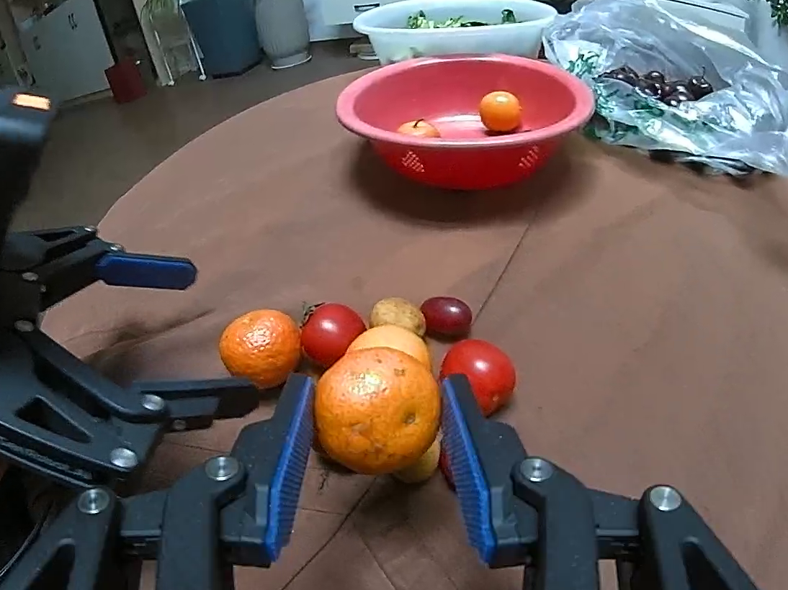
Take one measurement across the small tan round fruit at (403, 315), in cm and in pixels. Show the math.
Physical size ≈ 2.5 cm
Edge pixels: (372, 309), (424, 320)
Size in pixels = √((424 − 372)² + (320 − 309)²) = 53 px
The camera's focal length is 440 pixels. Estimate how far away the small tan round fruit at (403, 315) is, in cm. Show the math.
Distance from the camera = focal length × physical size ÷ size in pixels = 440 × 2.5 ÷ 53 = 20.8 cm
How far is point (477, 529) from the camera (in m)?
0.071
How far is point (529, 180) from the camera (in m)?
0.308
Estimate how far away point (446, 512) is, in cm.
15.4
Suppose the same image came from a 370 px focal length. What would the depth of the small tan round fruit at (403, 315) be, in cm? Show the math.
Distance from the camera = focal length × physical size ÷ size in pixels = 370 × 2.5 ÷ 53 = 17.5 cm
